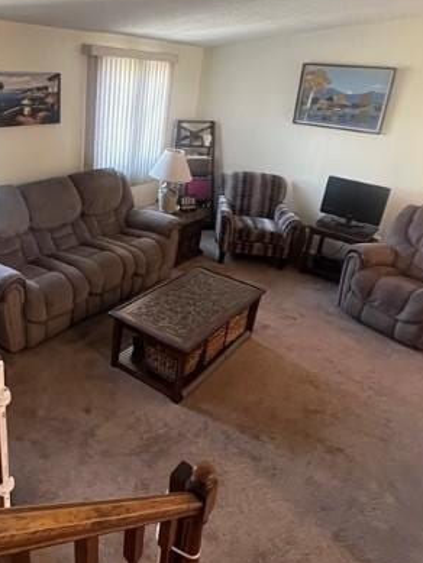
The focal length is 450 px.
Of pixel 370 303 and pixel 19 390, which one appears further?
pixel 370 303

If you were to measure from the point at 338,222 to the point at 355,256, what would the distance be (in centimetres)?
97

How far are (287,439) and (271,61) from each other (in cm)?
421

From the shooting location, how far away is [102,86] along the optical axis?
4287 mm

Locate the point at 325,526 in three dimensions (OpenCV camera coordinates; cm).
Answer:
(51, 115, 237)

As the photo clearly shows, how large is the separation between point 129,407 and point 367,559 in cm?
137

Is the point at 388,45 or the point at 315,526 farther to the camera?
the point at 388,45

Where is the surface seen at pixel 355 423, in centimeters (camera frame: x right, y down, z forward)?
(85, 87, 308)

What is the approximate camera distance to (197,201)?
17.9 feet

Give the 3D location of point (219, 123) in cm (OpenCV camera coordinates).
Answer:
(7, -203, 580)

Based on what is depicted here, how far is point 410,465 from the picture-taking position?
9.39 ft

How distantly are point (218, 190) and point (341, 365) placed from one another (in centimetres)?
304

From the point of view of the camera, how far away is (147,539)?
2112 millimetres

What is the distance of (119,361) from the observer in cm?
310

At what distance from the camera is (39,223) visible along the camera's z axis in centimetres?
365

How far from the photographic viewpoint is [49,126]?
391 centimetres

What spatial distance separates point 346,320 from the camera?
4287 millimetres

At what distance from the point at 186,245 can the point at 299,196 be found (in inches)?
61.5

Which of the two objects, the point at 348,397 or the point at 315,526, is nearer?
the point at 315,526

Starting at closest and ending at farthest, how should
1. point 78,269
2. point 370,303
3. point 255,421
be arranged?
point 255,421 < point 78,269 < point 370,303

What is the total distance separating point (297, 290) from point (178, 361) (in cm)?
222

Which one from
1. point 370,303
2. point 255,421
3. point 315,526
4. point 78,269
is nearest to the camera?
point 315,526

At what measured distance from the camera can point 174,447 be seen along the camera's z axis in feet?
8.40
